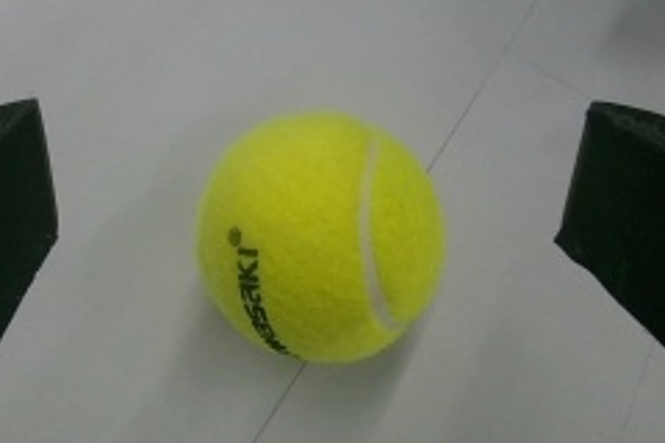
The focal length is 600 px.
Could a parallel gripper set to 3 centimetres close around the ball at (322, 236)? No
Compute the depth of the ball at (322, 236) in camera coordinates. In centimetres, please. 13.3 centimetres
